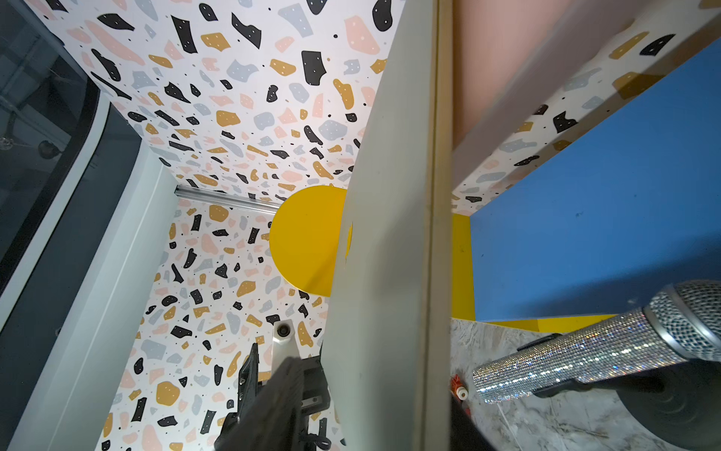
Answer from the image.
Please find the distance between the microphone and the gripper's fingertips. Answer in millimetres. Reply in plain English.
Answer: 241 mm.
